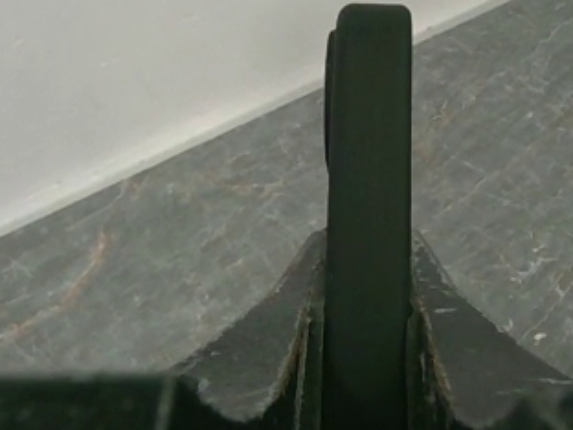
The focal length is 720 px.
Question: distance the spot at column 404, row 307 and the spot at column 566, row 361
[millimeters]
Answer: Roughly 422 millimeters

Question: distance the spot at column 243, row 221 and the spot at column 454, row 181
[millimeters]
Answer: Roughly 186 millimeters

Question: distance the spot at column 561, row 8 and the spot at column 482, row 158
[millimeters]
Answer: Roughly 231 millimeters

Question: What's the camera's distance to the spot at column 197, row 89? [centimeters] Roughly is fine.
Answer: Roughly 72 centimeters

